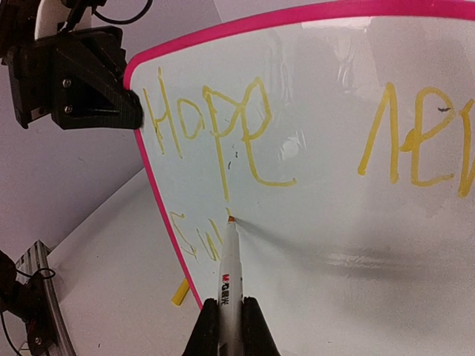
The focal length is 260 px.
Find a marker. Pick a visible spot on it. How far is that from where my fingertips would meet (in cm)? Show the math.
Where the fingertips would meet: at (237, 306), depth ≈ 9.4 cm
Marker: at (228, 259), depth ≈ 11.6 cm
Forward = object depth - fingertip depth = 11.6 - 9.4 = 2.2 cm
Right of the fingertips ≈ -0.4 cm
Down from the fingertips ≈ -1.3 cm
Straight-line distance = √(forward² + right² + down²) = √(2.2² + (-0.4)² + (-1.3)²) = 2.6 cm
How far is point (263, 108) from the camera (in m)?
0.105
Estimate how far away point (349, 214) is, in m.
0.105
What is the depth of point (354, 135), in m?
0.089
